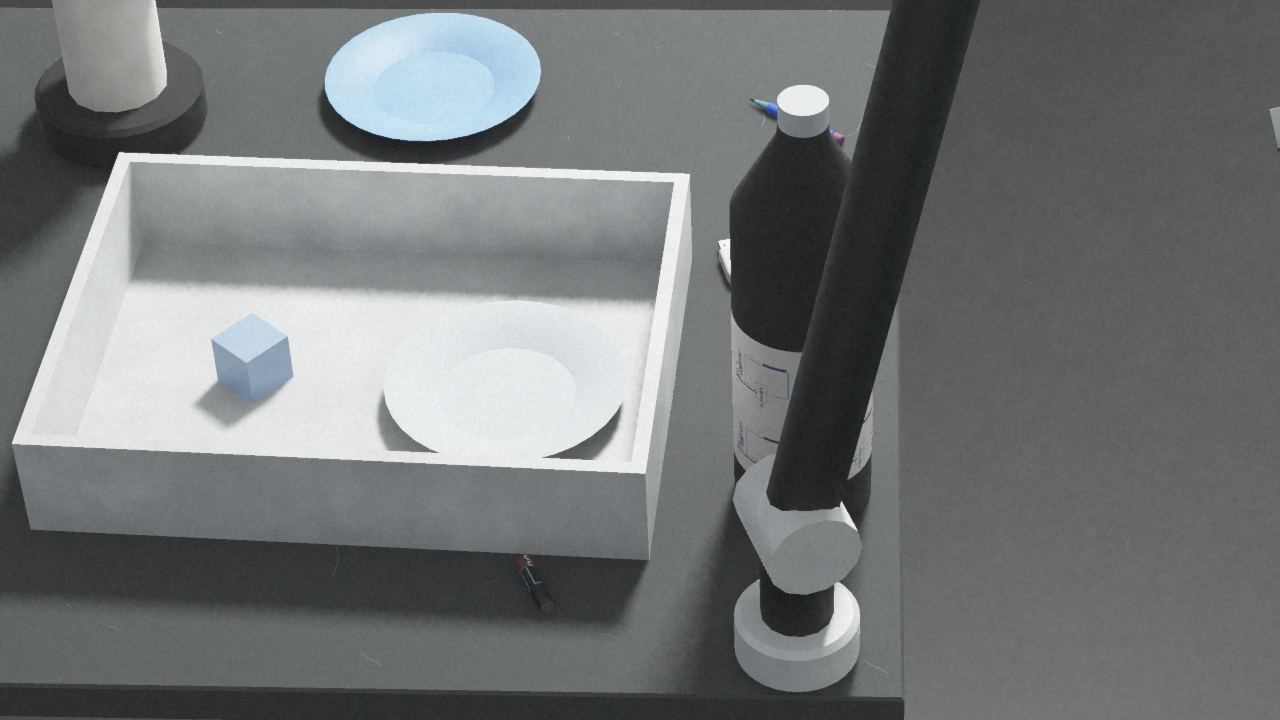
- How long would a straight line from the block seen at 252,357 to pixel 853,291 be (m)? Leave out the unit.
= 0.52
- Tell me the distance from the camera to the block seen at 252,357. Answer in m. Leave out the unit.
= 2.11
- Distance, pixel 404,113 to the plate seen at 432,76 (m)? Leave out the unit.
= 0.05
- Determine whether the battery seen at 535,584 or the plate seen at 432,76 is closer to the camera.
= battery
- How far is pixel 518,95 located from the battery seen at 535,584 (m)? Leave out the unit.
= 0.51
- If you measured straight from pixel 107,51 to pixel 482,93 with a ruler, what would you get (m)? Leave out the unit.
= 0.28
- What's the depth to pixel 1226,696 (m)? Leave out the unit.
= 2.88
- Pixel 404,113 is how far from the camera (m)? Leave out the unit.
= 2.37
